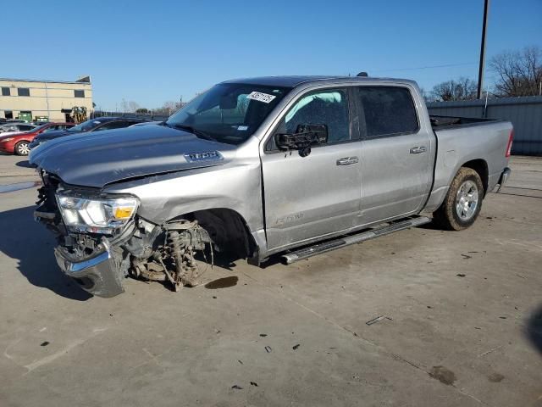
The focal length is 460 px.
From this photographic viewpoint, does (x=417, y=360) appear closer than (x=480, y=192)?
Yes

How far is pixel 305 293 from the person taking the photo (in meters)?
4.14

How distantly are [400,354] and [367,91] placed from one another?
2831 millimetres

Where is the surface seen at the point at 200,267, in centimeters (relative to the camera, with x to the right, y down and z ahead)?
(-72, 65, 466)

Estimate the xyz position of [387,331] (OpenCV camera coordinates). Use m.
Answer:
(0.88, 0.97, 3.48)

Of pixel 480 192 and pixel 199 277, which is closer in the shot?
pixel 199 277

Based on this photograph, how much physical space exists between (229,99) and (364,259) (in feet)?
7.41

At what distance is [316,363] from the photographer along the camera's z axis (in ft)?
10.0

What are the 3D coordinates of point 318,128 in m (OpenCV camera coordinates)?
(0.42, -0.66, 4.06)

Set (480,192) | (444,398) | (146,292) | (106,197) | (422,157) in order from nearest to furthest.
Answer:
(444,398)
(106,197)
(146,292)
(422,157)
(480,192)

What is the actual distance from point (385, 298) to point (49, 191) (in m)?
3.08

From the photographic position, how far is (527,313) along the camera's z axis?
150 inches

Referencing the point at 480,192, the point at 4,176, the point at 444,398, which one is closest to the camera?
the point at 444,398

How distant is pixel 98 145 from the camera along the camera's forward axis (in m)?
3.71

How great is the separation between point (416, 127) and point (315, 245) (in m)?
1.91

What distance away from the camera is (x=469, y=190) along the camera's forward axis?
6133mm

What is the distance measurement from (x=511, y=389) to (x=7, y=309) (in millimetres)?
3797

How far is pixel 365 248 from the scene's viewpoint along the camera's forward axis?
5461 millimetres

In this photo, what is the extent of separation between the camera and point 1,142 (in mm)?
18453

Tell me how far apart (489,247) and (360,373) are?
338 centimetres

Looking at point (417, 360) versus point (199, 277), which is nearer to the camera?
point (417, 360)

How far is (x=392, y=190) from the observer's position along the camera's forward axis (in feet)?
16.3

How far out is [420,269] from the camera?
15.7 ft
